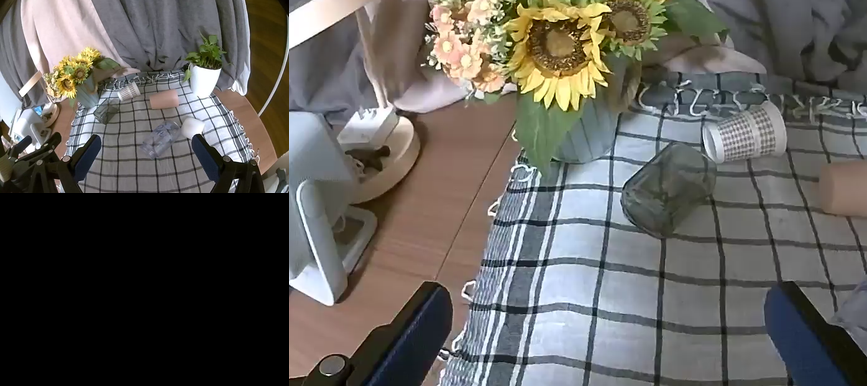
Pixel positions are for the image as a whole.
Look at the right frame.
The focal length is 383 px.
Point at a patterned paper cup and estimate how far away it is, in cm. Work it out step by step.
Location: (746, 131)
Endpoints: (741, 111), (747, 158)
Span in pixels = sqrt((747 - 741)^2 + (158 - 111)^2) = 47 px
Physical span ≈ 5.8 cm
Distance = focal length * physical span / span in pixels = 383 * 5.8 / 47 = 47.3 cm
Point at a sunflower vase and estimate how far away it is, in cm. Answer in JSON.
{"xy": [578, 51], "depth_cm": 30.6}
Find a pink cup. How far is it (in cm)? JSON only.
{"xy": [864, 187], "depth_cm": 36.0}
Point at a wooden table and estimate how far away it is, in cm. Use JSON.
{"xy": [426, 225], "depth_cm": 43.2}
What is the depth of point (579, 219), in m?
0.42
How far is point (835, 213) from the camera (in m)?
0.39
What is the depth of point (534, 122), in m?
0.36
